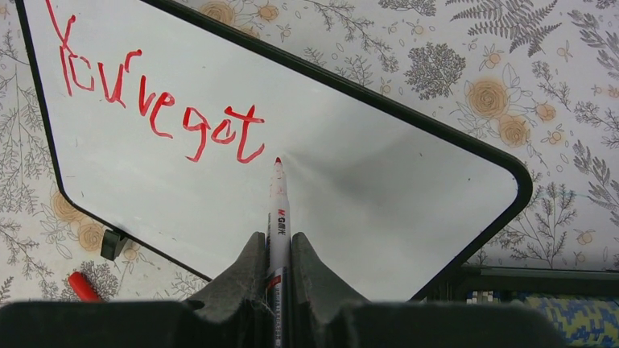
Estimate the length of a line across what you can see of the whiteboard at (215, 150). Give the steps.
Real size ≈ 30.1 cm
Endpoints: (34, 68), (461, 262)
Apparent size = √((461 - 34)² + (262 - 68)²) = 469 px
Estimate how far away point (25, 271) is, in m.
0.339
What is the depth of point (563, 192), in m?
0.331
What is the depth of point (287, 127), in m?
0.191
